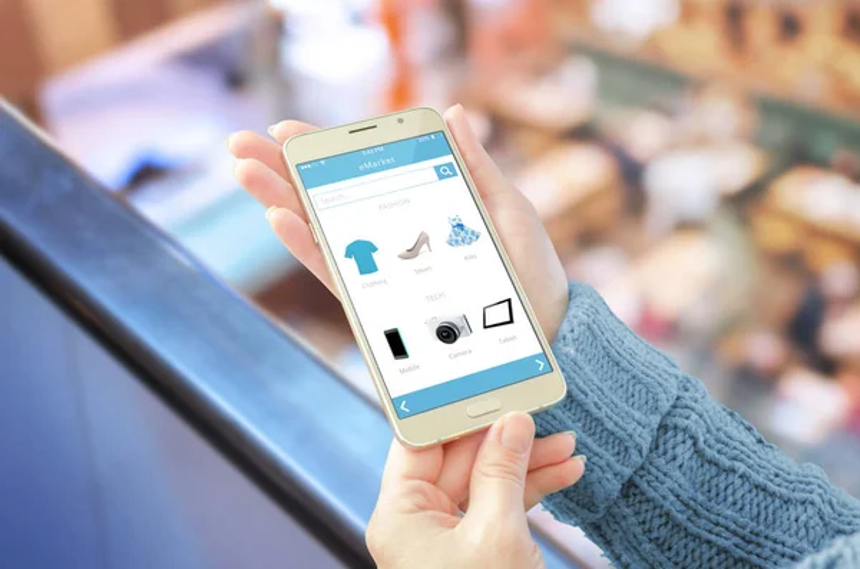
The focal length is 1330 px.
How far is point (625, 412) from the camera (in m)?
0.578
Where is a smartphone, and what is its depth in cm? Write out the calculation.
Location: (422, 275)
Opposite edges: (347, 126), (490, 422)
Size in the image = √((490 − 347)² + (422 − 126)²) = 329 px
Physical size ≈ 15.0 cm
Distance from the camera = focal length × physical size ÷ size in the image = 1330 × 15.0 ÷ 329 = 60.6 cm
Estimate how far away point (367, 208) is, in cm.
62.3
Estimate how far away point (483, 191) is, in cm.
64.6
